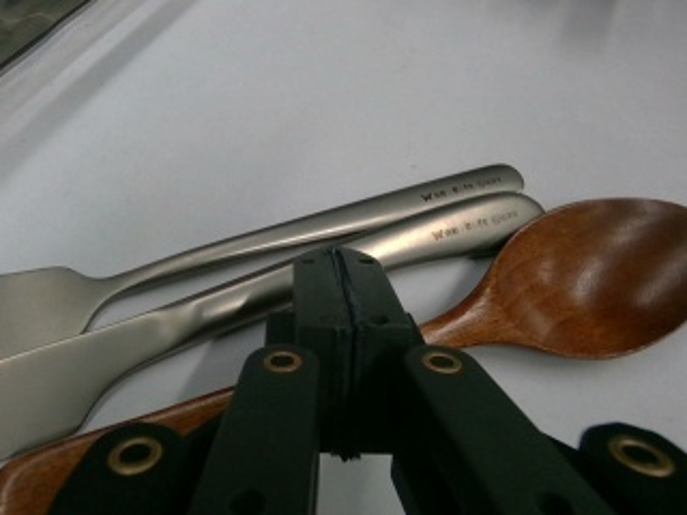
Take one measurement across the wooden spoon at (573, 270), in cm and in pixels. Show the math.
True size ≈ 4.2 cm
Endpoints: (573, 204), (573, 355)
Size in the image = 355 − 204 = 151 px
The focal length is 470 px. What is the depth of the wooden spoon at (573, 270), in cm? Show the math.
Depth = focal length × true size / size in the image = 470 × 4.2 / 151 = 13.1 cm
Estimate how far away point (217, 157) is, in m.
0.144
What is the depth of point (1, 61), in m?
0.146
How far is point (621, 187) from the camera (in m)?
0.156
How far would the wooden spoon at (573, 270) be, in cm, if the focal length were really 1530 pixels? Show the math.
Depth = focal length × true size / size in the image = 1530 × 4.2 / 151 = 42.6 cm
